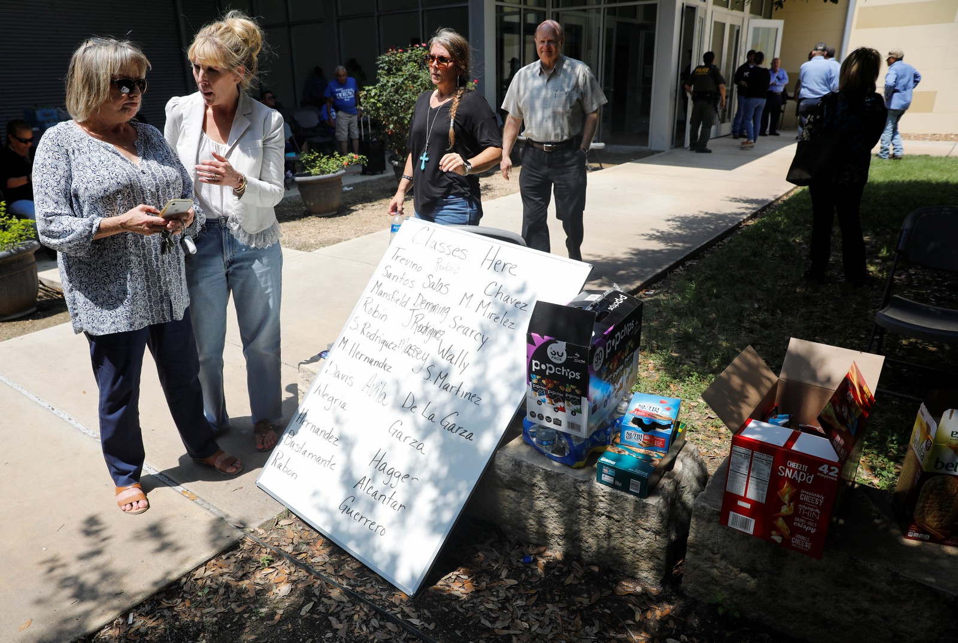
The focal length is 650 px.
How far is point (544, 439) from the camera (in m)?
2.60
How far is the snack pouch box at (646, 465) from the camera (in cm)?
238.9
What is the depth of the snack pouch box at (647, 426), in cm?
248.0
